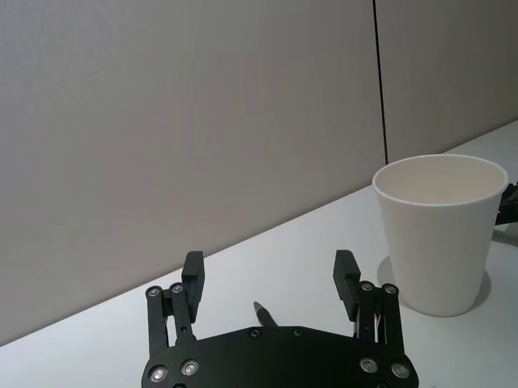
<question>Determine the length of the white paper cup.</question>
<answer>12.7 cm, roughly.</answer>
<question>If I drew a straight line from the white paper cup near (441,234) to the black pen near (263,312), how long would it be?</question>
<answer>Close to 17.2 cm.</answer>
<question>Determine the physical width of the white paper cup.</question>
<answer>Something like 8.0 cm.</answer>
<question>depth check: the white paper cup vs the black pen, which is farther</question>
<answer>I think the black pen.</answer>
